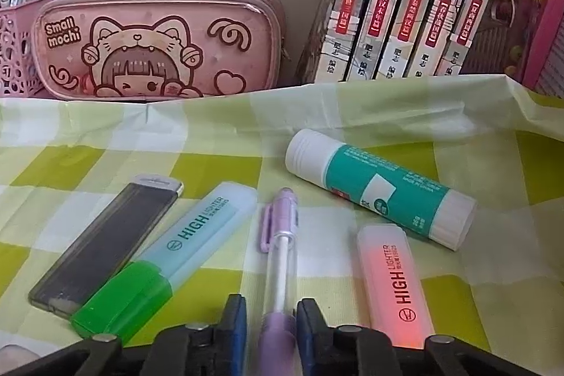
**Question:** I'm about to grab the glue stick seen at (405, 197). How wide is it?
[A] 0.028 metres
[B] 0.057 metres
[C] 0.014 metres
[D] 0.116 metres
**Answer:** [A]

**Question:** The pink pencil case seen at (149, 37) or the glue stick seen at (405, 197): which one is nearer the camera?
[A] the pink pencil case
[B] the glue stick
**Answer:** [B]

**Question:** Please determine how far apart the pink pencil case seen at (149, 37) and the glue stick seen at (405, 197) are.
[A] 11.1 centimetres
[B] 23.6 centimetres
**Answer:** [B]

